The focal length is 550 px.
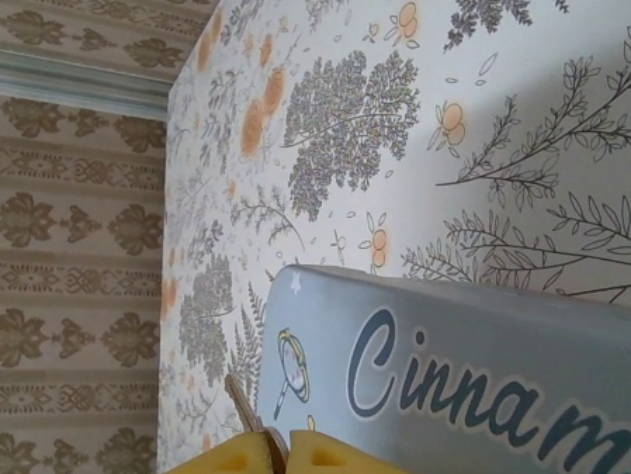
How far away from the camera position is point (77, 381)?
63.6 centimetres

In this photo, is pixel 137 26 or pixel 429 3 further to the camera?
pixel 137 26

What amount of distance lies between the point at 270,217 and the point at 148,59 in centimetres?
42.1

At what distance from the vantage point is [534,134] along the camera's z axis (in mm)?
175

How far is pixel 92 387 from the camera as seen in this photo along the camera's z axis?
2.107ft

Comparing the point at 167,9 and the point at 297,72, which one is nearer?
the point at 297,72

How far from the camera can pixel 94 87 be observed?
2.258 ft

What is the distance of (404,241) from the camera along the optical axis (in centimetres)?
22.9

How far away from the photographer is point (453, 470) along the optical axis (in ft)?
0.304

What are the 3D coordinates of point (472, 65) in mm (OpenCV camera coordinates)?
(56, -61, 202)

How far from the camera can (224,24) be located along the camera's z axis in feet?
1.564

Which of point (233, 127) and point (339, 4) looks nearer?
point (339, 4)

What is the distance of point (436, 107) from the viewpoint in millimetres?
218

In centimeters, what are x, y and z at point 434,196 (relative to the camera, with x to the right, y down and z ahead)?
(4.5, -1.5, 21.4)

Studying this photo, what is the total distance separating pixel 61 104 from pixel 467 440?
72.2 centimetres

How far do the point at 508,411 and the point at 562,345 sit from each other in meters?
0.014

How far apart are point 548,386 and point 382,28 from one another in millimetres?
210

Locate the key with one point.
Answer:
[245, 407]
